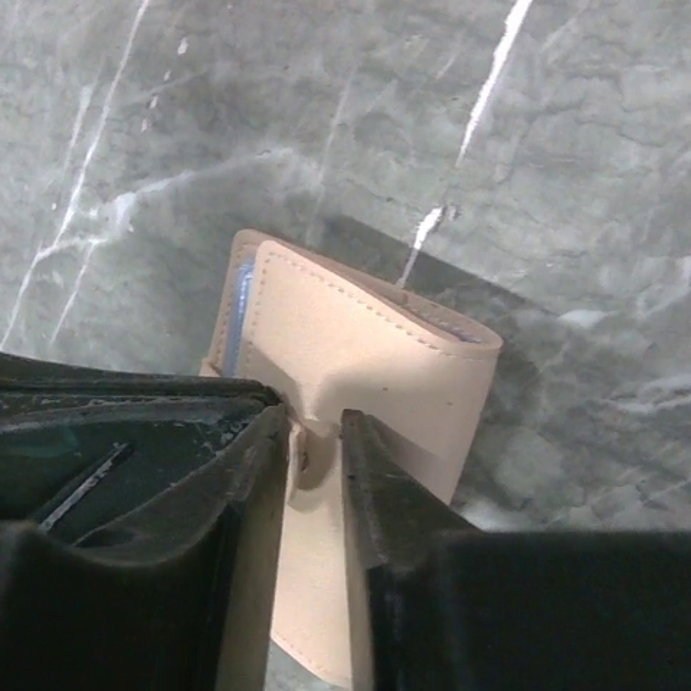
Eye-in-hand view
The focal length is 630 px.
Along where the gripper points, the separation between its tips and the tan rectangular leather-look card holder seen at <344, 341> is 1.4 cm.
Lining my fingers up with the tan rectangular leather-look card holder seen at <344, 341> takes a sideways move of 0.8 cm right.
